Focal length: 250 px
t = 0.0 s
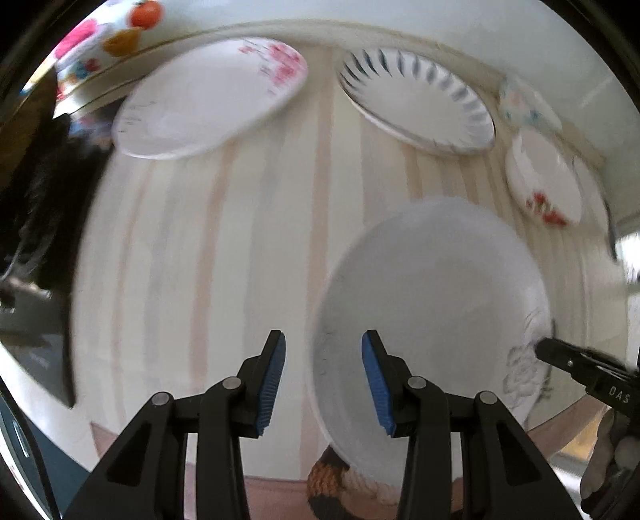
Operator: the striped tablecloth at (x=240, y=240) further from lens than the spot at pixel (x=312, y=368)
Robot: yes
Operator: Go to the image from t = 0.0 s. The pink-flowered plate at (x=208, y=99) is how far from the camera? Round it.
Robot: Depth: 20 centimeters.
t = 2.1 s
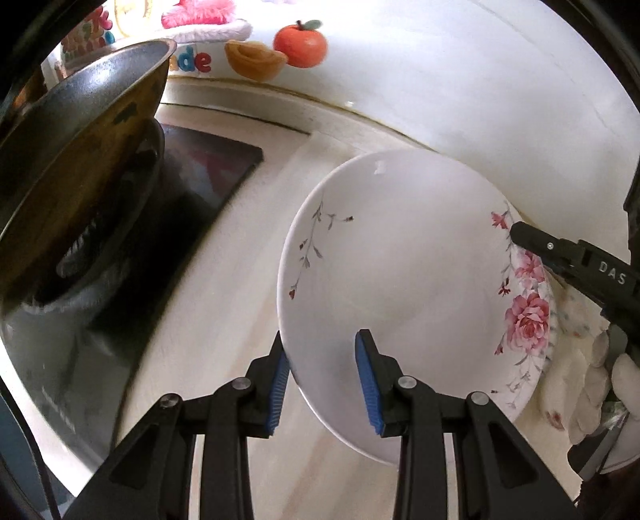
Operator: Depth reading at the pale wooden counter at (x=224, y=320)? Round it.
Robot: Looks like 17 centimeters.
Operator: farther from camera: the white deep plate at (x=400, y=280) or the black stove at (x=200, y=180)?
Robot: The black stove, I'd say.
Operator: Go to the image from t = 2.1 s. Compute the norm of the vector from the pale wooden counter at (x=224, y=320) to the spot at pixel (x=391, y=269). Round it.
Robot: I get 13 centimeters.
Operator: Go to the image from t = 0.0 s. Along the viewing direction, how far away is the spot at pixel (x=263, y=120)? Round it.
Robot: Maybe 19 centimeters.
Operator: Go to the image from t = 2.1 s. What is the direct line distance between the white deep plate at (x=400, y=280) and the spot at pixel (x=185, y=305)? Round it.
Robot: Somewhere around 16 centimeters.
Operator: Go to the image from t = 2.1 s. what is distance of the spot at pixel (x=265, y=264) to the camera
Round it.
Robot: I'd estimate 19 centimeters.
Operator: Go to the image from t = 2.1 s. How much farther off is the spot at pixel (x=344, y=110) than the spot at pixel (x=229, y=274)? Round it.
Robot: Close to 5 centimeters.
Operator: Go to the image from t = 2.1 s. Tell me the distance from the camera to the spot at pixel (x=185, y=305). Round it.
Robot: Approximately 17 centimeters.
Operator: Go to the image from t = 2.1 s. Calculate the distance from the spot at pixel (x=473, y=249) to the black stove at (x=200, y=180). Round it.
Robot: I'd say 25 centimeters.
